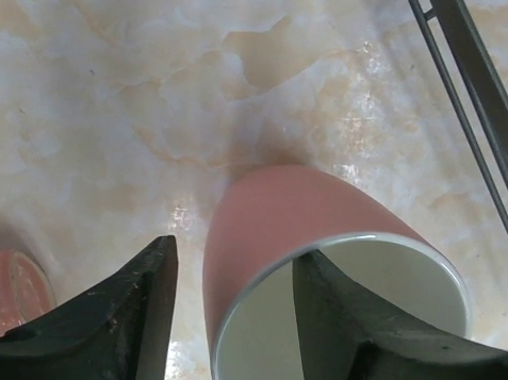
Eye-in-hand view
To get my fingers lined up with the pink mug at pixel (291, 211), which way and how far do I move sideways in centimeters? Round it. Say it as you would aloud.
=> Two centimetres to the right.
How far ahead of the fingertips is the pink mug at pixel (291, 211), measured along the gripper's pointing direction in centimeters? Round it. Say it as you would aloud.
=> One centimetre.
